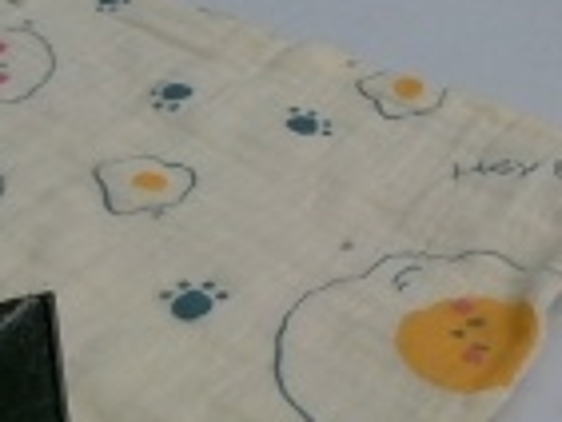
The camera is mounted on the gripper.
viewer distance to the spot at pixel x=85, y=356 (meters): 0.209
range the spot at pixel x=5, y=85 to the spot at pixel x=277, y=400 (meters): 0.168
range to the spot at pixel x=5, y=85 (meters): 0.307
the spot at pixel x=177, y=113 depth estimate (meters): 0.290
deeper object, the spot at pixel x=41, y=49 vs the spot at pixel x=277, y=400: spot at pixel x=41, y=49
the spot at pixel x=9, y=244 to the spot at pixel x=85, y=356 dist (meters): 0.049
